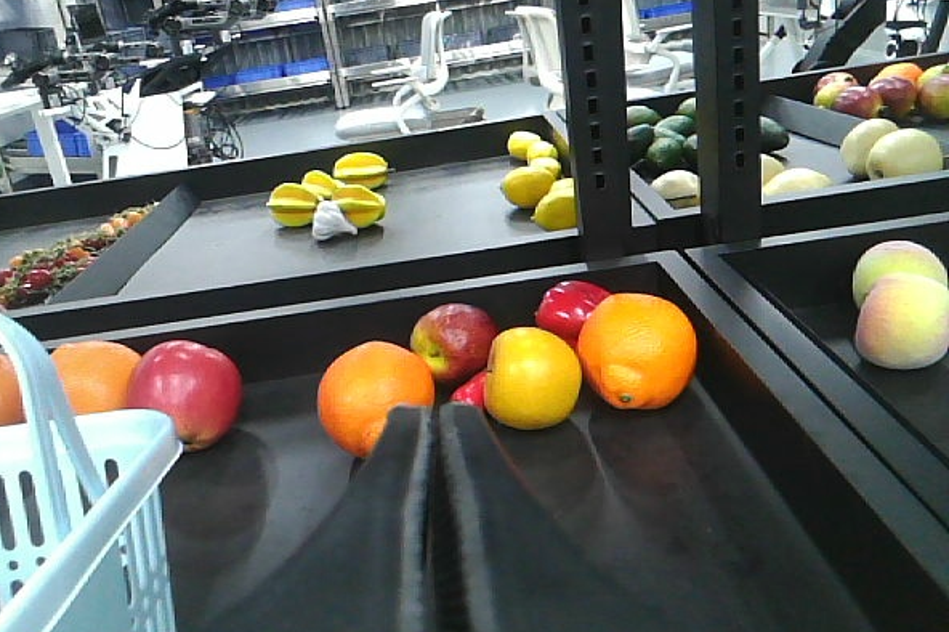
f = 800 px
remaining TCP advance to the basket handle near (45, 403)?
7.8 in
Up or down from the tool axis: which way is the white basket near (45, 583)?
down
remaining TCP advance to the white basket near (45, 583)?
5.2 in
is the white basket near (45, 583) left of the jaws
yes
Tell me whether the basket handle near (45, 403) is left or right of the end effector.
left
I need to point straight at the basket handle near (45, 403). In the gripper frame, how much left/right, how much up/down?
6.6 in left; 4.2 in down
